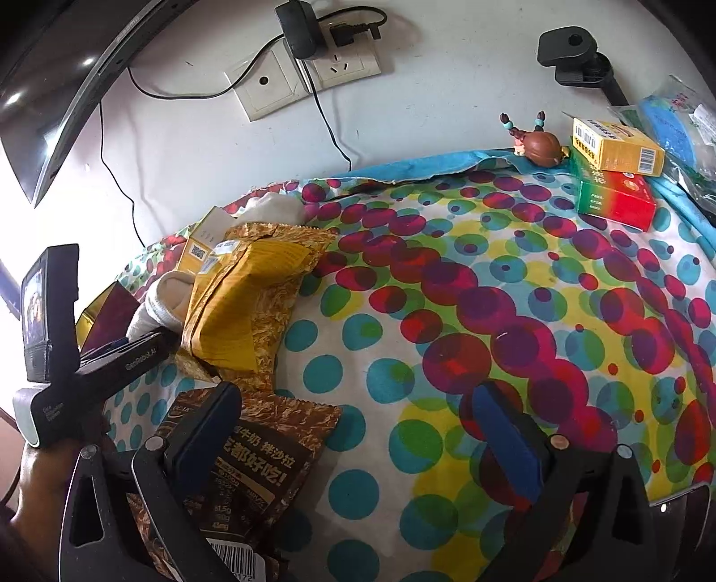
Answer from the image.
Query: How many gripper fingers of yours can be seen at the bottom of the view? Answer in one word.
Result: Two
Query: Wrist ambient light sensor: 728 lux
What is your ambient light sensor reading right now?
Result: My ambient light sensor reads 728 lux.
Query: At what distance from the camera does the brown snack packet at (x=251, y=456) appear? Tell me briefly.
Result: Looks like 3.7 in.
Query: Any idea how far the brown snack packet at (x=251, y=456) is from the little brown figurine at (x=539, y=146)? Tell me briefly.
Result: Roughly 12.9 in in a straight line.
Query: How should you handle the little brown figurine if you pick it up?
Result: Gently, gripping its round body.
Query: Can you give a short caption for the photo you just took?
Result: Packets and boxes on a colourful dotted cloth
